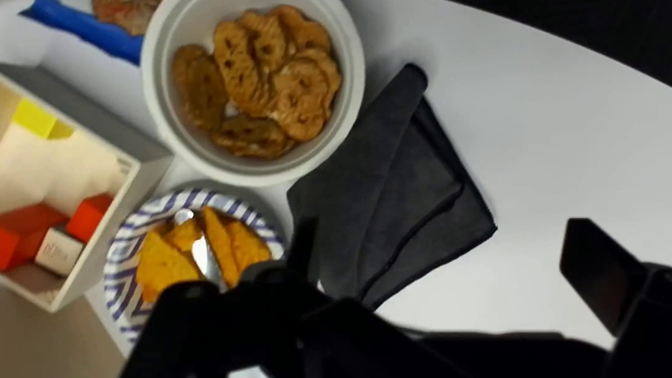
[request] Next, the distance between the cloth seen at (393, 191) and the spot at (140, 113). Measure in centimetres. Leave out the unit.
[reply] 21.9
[request] Is the spot at (140, 113) at less than 18 cm from the camera?
[reply] nope
[request] Is the camera more than 20 cm away from the cloth seen at (393, 191)?
[reply] yep
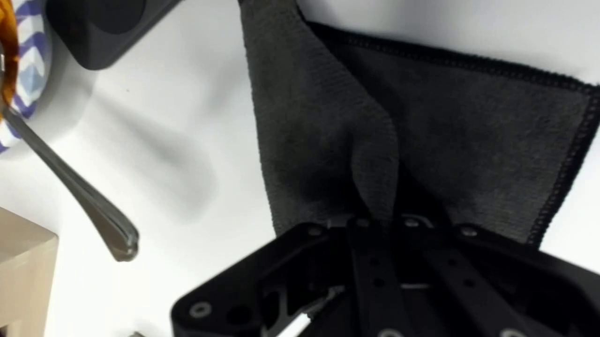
[request] Next, the distance between the spot at (556, 259) and the metal utensil seen at (110, 229). Measure in centimetres. Leave out the unit.
[reply] 16.5
[request] Is the metal utensil seen at (110, 229) at less than 9 cm from the camera?
[reply] nope
[request] Is the camera more than 40 cm away from the spot at (39, 304)?
[reply] nope
